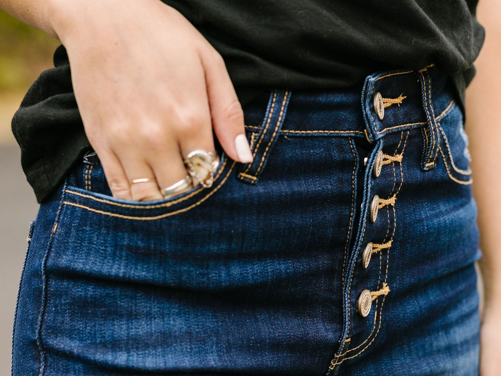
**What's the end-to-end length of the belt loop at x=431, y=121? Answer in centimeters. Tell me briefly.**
The physical length of the belt loop at x=431, y=121 comes to roughly 5.5cm.

